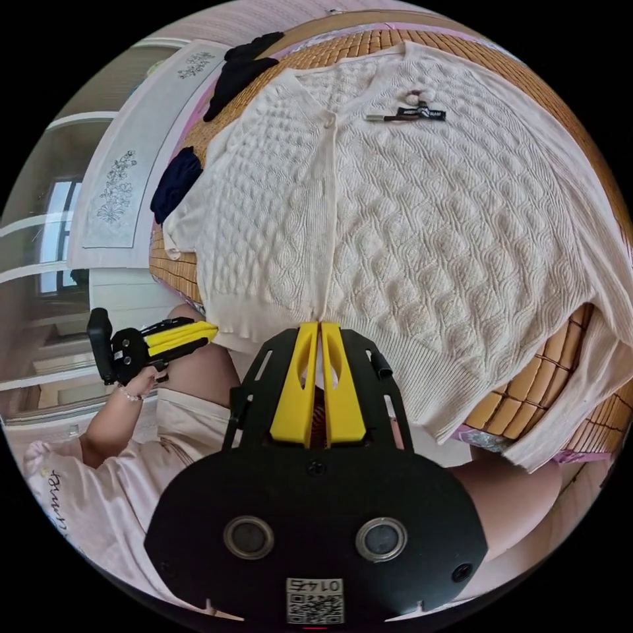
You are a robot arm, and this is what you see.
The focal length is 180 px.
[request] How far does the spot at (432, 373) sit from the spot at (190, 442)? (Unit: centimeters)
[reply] 35.6 cm
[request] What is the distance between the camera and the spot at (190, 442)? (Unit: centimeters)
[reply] 22.8 cm
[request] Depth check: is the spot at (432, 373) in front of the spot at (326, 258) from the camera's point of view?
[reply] yes
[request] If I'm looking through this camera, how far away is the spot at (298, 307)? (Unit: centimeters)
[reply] 18.0 cm
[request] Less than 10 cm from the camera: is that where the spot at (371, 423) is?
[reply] yes
